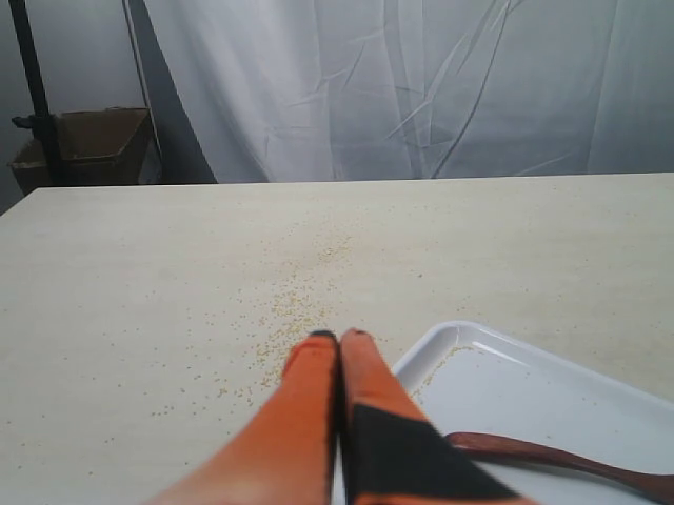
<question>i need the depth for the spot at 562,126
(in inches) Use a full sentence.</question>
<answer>The camera sees the spot at 562,126 at a depth of 32.3 in.</answer>
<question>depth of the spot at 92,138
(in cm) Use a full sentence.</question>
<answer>The spot at 92,138 appears at a camera distance of 106.5 cm.</answer>
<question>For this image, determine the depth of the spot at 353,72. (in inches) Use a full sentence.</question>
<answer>The depth of the spot at 353,72 is 32.1 in.</answer>
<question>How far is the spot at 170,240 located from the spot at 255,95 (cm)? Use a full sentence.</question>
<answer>The estimated distance from the spot at 255,95 to the spot at 170,240 is 34.3 cm.</answer>
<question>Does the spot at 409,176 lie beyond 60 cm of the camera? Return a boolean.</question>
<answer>true</answer>
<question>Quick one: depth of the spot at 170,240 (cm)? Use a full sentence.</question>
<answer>The spot at 170,240 appears at a camera distance of 59.9 cm.</answer>
